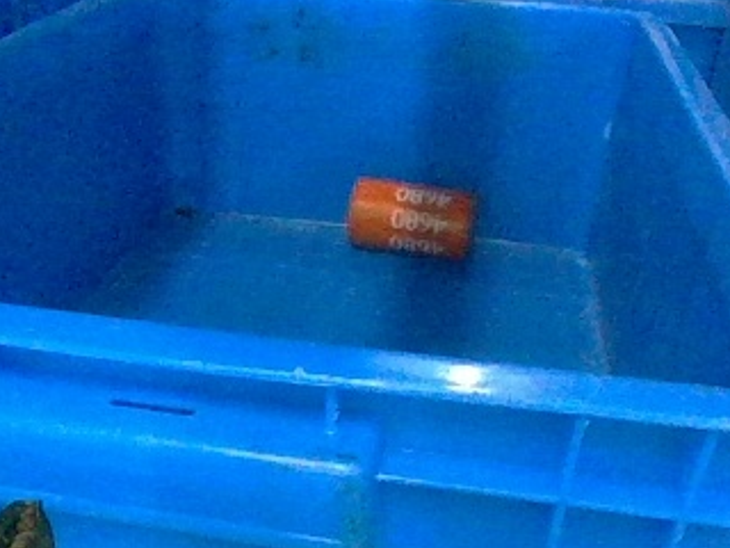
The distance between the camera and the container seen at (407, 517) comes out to 211 mm.
